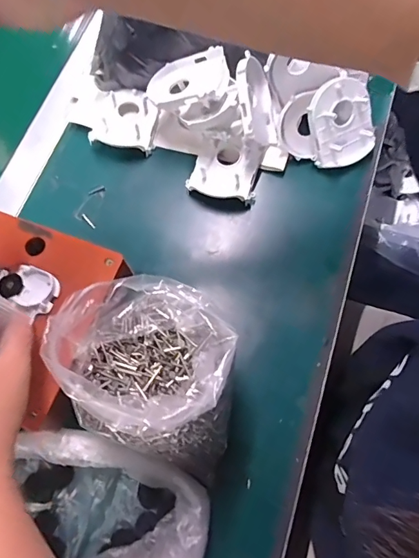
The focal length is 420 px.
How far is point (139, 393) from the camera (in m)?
0.263
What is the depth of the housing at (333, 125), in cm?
43.7
